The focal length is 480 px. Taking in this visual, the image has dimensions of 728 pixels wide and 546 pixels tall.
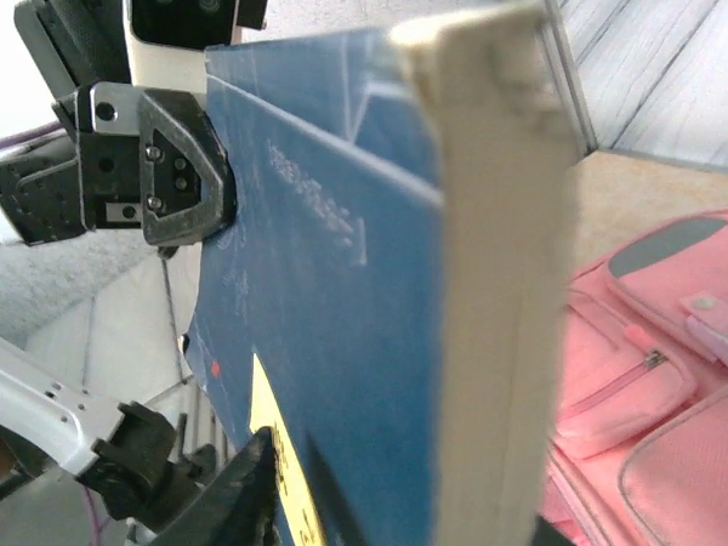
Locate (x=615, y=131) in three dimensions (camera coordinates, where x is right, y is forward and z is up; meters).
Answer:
(0.403, 0.759, 0.227)

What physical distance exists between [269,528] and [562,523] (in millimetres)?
305

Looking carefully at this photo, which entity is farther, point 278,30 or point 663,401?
point 278,30

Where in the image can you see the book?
(331, 302)

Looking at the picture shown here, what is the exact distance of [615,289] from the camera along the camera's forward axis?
16.58 inches

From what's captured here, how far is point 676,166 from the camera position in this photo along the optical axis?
0.639 m

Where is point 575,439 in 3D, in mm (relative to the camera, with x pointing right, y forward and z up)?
(151, 336, -119)

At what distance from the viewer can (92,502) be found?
63.8cm

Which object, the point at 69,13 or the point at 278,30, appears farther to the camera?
the point at 278,30

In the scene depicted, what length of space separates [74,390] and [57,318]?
1.058 ft

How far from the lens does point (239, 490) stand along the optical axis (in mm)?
68

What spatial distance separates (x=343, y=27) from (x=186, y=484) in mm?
642

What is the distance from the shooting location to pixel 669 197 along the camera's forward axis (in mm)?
586

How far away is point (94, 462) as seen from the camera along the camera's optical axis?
43.1 centimetres

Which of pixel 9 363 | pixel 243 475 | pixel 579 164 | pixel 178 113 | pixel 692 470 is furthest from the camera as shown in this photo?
pixel 579 164

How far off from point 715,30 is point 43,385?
79.8cm

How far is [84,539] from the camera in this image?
1.907 ft

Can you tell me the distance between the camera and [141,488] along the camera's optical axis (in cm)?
45.2
